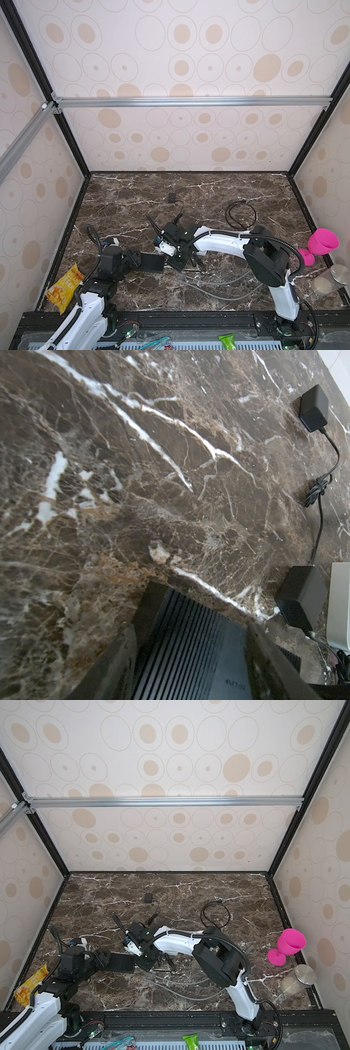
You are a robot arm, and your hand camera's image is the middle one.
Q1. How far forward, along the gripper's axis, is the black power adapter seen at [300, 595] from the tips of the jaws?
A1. Along the tool axis, the black power adapter seen at [300, 595] sits beyond the tool tip by 7.3 centimeters.

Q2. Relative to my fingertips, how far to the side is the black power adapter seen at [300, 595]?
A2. The left/right gap between the gripper fingers and the black power adapter seen at [300, 595] measures 10.5 centimeters to the right.

